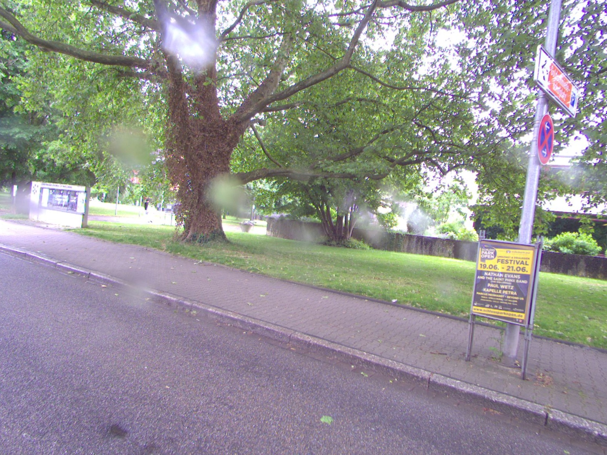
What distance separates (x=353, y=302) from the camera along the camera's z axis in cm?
762

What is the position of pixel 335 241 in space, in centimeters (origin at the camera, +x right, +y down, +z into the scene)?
(231, 96, 2645)

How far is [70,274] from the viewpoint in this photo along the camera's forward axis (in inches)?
334

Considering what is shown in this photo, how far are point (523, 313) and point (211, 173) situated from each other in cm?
1126

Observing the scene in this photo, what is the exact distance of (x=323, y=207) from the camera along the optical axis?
2474 cm

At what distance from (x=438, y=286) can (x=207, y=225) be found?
321 inches

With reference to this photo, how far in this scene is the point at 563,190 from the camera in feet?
39.7

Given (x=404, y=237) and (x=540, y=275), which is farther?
(x=404, y=237)

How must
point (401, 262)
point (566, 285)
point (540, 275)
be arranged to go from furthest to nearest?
point (401, 262) → point (566, 285) → point (540, 275)

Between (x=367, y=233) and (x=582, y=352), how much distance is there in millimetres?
21664

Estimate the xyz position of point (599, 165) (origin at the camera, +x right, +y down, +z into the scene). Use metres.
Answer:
(4.75, -0.95, 5.79)

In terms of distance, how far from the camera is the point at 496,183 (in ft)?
49.3

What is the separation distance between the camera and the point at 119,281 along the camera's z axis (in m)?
7.70

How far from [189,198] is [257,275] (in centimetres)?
503

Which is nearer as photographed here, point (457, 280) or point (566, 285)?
point (457, 280)

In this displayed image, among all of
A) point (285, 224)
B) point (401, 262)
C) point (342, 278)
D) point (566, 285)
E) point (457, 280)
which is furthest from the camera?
point (285, 224)

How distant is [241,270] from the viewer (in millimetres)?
9848

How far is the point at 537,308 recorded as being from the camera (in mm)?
4159

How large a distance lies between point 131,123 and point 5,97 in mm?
13084

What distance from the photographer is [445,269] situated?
15798 mm

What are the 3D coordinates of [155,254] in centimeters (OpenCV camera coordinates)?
(-444, 81, 1151)

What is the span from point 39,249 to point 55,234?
4264mm

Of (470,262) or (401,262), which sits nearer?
(401,262)
